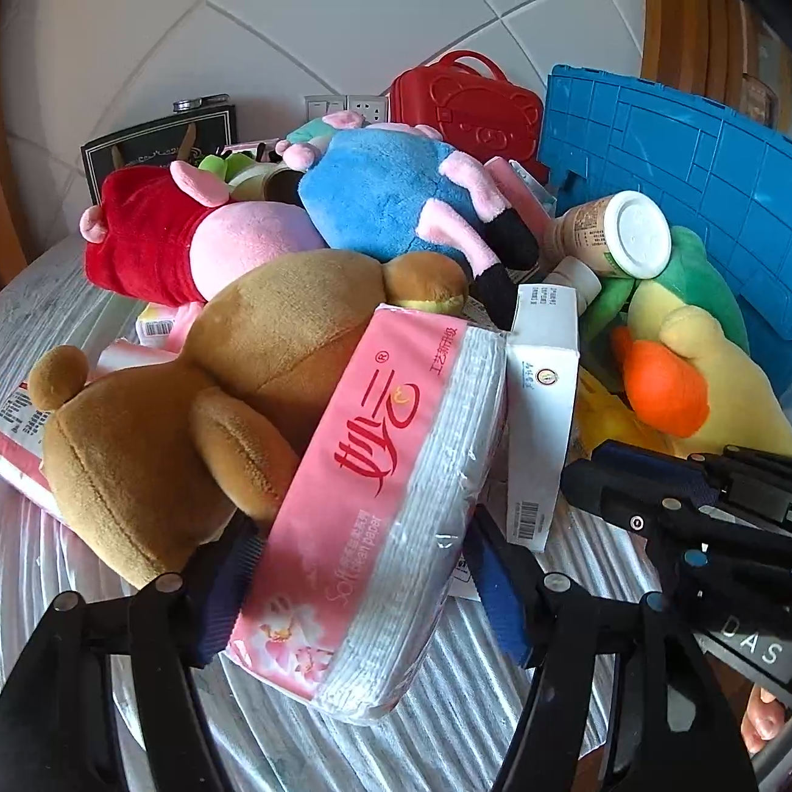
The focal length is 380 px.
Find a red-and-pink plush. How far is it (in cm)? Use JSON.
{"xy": [166, 244], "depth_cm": 18.1}
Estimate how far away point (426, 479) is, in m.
0.092
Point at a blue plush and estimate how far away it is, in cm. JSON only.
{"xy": [391, 189], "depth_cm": 14.9}
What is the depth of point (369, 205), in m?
0.155
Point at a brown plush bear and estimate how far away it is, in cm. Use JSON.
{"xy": [214, 390], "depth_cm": 12.0}
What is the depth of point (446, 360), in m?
0.103
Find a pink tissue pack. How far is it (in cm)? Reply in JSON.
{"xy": [391, 488], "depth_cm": 9.2}
